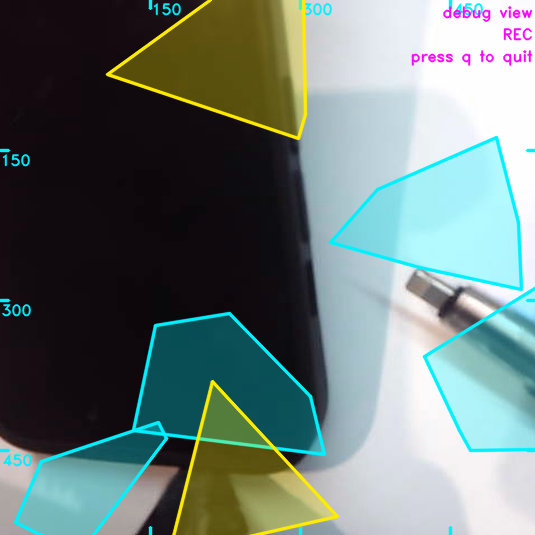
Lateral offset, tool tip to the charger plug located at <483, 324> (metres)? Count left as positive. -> -0.046
